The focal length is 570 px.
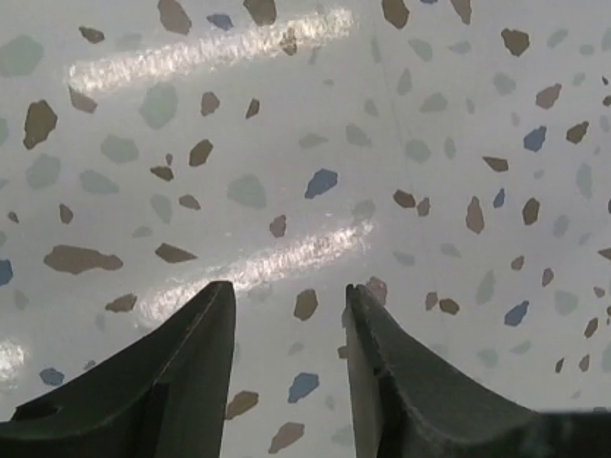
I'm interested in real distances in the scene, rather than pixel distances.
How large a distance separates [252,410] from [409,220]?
0.409 ft

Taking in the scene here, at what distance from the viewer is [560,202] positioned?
0.336m

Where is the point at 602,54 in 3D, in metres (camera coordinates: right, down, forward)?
(0.180, -0.105, 0.334)

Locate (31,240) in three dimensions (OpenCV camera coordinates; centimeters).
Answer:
(-11.4, 0.5, 24.1)

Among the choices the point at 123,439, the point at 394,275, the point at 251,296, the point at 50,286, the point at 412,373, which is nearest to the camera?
the point at 123,439

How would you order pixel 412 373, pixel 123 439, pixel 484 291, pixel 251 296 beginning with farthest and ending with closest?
1. pixel 484 291
2. pixel 251 296
3. pixel 412 373
4. pixel 123 439

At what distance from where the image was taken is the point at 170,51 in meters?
0.250

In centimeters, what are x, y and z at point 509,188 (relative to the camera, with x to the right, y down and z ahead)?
(11.6, -2.3, 32.2)

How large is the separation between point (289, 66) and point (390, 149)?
0.221 feet

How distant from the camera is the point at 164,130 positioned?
254 millimetres

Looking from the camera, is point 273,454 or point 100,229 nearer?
point 100,229

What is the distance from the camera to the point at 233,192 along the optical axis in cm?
26.8

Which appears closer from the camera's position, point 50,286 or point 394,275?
point 50,286

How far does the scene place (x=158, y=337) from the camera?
105mm

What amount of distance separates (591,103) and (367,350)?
0.302 metres

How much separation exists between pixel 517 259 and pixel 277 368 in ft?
0.500

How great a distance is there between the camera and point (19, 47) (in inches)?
9.06

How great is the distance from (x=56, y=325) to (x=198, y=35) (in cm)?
14.1

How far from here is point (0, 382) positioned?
0.244 metres

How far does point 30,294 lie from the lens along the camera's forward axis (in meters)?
0.243

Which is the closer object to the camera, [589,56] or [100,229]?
[100,229]

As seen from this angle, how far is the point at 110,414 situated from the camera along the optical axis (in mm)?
71

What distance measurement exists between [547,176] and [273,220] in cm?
16.9
